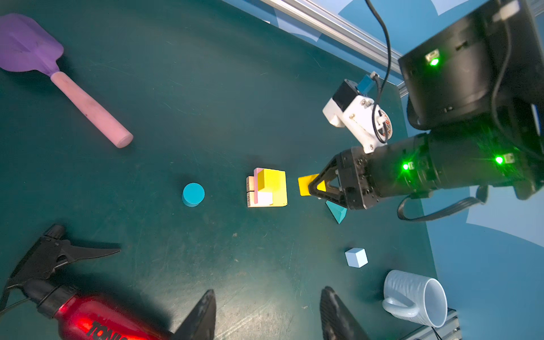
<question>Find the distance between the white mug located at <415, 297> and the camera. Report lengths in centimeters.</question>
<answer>Around 40.3 centimeters.</answer>
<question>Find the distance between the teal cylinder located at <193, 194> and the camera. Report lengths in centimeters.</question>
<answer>Around 27.9 centimeters.</answer>
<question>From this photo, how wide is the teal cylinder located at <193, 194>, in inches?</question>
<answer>Just about 1.3 inches.</answer>
